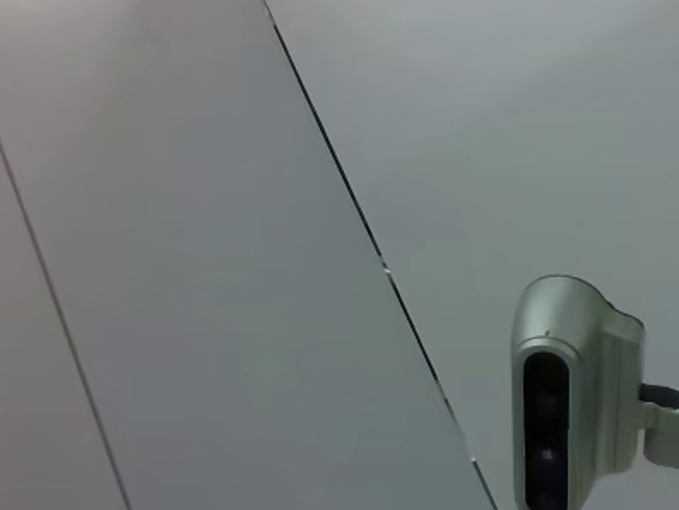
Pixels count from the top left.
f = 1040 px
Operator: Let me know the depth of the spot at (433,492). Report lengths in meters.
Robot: 0.894
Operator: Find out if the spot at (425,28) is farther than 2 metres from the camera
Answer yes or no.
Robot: No.
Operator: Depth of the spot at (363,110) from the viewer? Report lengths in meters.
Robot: 1.074
